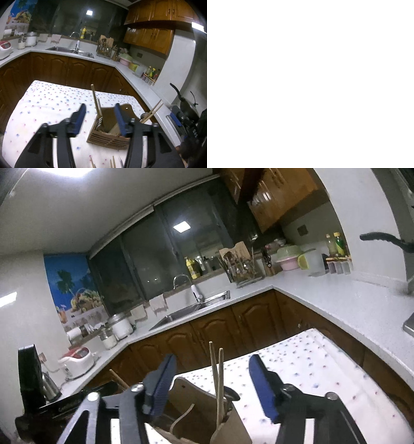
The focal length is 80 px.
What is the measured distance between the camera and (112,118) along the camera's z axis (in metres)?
0.236

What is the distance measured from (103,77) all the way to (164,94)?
0.943 m

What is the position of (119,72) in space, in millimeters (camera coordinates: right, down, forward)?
(280, -170, 1078)

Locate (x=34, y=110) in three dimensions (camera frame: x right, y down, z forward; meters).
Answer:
(-0.290, 0.114, 0.255)

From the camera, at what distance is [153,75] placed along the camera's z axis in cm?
101.5

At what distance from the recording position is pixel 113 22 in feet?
4.679

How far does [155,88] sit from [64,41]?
1.769 m

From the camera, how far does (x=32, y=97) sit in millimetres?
300

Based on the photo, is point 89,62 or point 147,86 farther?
point 89,62

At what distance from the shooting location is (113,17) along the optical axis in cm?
135.0

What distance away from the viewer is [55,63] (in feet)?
3.402

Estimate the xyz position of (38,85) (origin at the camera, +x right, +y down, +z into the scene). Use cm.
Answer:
(-37.9, 0.6, 38.7)

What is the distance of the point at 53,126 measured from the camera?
0.067 m

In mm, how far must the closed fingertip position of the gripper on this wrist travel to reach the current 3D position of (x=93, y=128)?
94

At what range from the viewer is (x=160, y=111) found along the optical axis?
47.0cm

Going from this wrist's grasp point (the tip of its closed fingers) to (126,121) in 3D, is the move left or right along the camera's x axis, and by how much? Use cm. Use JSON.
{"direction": "right", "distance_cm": 2.9}

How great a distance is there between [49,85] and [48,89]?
0.137ft

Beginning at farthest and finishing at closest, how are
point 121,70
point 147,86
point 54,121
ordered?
1. point 121,70
2. point 147,86
3. point 54,121

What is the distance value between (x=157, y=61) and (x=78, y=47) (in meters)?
1.423

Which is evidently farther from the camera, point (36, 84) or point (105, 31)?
point (105, 31)

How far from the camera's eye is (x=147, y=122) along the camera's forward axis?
40.1cm

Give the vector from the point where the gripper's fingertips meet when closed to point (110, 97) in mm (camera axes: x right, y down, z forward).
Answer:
(72, 52, 407)

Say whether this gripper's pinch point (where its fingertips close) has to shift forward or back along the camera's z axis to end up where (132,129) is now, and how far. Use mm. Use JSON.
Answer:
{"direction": "back", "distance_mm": 65}

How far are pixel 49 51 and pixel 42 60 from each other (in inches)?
7.40

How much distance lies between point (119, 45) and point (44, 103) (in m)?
1.899

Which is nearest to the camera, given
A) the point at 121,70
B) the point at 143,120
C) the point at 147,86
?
the point at 143,120

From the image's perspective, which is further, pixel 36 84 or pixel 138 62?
pixel 138 62
